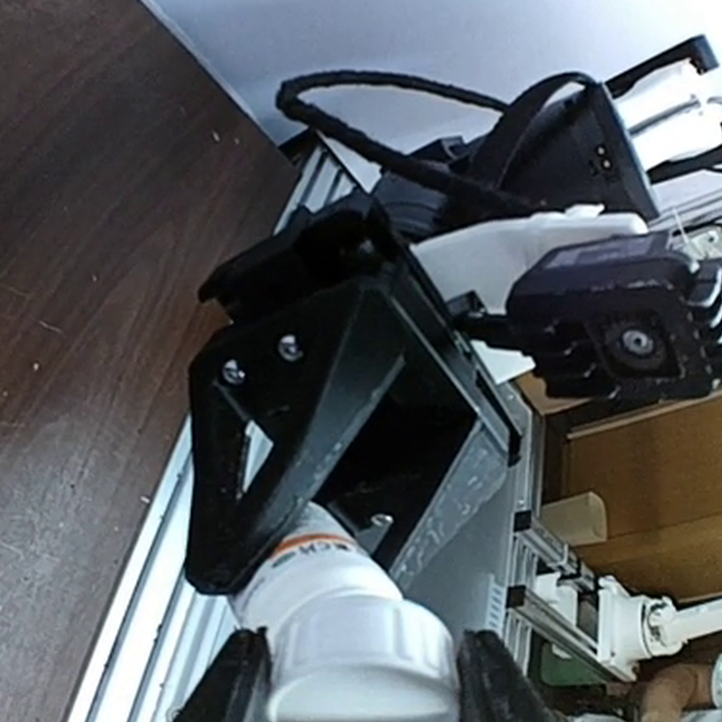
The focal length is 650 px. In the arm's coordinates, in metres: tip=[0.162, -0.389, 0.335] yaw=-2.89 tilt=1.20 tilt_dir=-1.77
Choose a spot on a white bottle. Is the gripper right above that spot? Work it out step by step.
White bottle: at (362, 674)
Where the gripper would land: (362, 663)
Error right in the image ≈ -0.012 m
Error up in the image ≈ -0.002 m
Image right, in the arm's axes = (cos(yaw), sin(yaw)) = (cos(-2.89), sin(-2.89)) = (-0.969, -0.249)
Image up, in the arm's axes = (-sin(yaw), cos(yaw)) = (0.249, -0.969)
Move = error right × image right + error up × image up = -0.012 × (-0.969, -0.249) + (-0.002) × (0.249, -0.969) = (0.011, 0.005) m
Goal = tip + move = (0.162, -0.389) + (0.011, 0.005) = (0.173, -0.384) m
Distance to move = √(0.011² + 0.005²) = 0.012 m
Lined up (within 0.02 m)? 0.012 < 0.02, so yes
